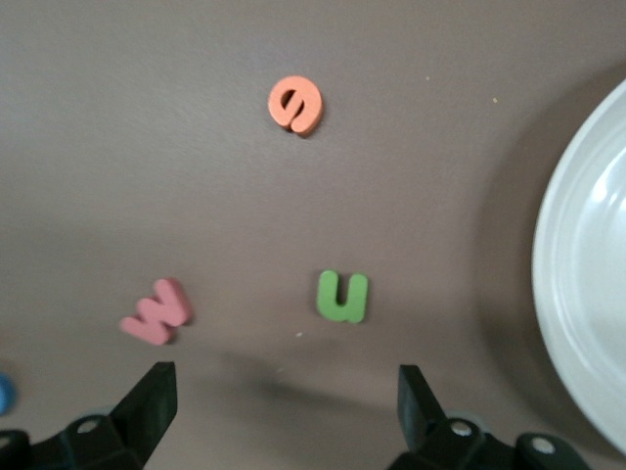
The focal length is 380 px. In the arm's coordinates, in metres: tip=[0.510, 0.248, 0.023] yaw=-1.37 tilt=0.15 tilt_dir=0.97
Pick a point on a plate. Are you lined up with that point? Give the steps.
Plate: pixel (579, 252)
Spot straight below the gripper: (300, 352)
Gap right in the image ≈ 0.128 m
Gap up in the image ≈ 0.051 m
Image right, in the arm's axes = (cos(yaw), sin(yaw)) = (cos(-1.37), sin(-1.37)) = (0.199, -0.980)
Image up, in the arm's axes = (-sin(yaw), cos(yaw)) = (0.980, 0.199)
Move = gap right · image right + gap up · image up = 0.128 · (0.199, -0.980) + 0.051 · (0.980, 0.199) = (0.075, -0.115) m
New position = tip + move = (0.510, 0.248) + (0.075, -0.115) = (0.585, 0.133) m
Length of the move = √(0.075² + (-0.115)²) = 0.137 m
Lined up (within 0.02 m)? 0.137 ≥ 0.02, so no
